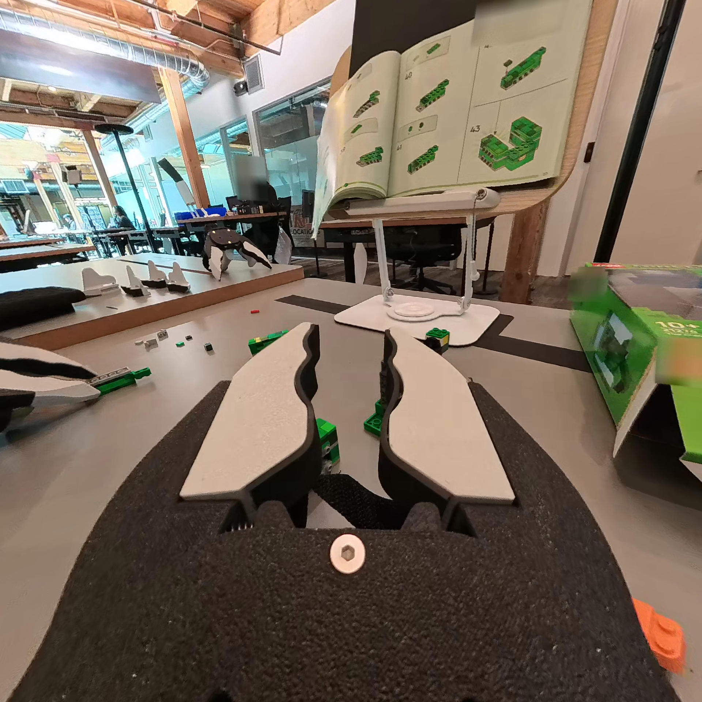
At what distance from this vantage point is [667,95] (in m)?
2.286

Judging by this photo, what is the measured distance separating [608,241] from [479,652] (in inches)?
60.39

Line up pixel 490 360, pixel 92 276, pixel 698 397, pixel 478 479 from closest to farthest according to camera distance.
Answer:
1. pixel 478 479
2. pixel 698 397
3. pixel 490 360
4. pixel 92 276

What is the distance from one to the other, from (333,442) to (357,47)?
529 mm

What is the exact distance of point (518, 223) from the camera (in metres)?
2.090

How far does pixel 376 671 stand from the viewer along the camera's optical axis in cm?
3.8

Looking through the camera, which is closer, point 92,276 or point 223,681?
point 223,681

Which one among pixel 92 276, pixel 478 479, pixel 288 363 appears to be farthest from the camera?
pixel 92 276

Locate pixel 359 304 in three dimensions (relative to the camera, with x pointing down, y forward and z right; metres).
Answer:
(-0.084, 0.532, 0.015)

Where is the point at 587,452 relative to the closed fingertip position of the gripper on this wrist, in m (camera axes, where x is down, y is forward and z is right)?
(0.080, 0.062, 0.165)

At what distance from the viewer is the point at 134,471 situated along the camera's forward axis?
66 millimetres

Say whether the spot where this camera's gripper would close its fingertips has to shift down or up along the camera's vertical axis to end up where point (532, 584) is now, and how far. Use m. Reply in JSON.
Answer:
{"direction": "down", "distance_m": 0.046}

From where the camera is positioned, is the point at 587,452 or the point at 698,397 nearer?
the point at 698,397

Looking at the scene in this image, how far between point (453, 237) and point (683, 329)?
7.784ft

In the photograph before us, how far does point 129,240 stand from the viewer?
4.990 m

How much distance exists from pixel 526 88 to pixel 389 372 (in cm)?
37.2

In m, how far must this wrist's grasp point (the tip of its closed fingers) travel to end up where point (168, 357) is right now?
0.358

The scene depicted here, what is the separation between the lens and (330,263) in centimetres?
487.8

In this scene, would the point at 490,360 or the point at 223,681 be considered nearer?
the point at 223,681

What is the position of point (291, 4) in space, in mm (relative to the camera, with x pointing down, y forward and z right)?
(-4498, 3828, -772)

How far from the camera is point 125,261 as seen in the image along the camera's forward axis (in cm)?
122.9

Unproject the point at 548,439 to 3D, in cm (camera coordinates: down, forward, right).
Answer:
(6.5, 21.8, 14.7)

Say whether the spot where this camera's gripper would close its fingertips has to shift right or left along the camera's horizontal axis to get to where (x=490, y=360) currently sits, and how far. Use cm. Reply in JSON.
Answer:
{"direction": "right", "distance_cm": 15.5}

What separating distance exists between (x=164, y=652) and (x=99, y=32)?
5.481m

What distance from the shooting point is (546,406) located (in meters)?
0.251

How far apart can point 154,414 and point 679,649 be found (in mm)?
358

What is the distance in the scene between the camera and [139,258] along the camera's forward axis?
4.209 feet
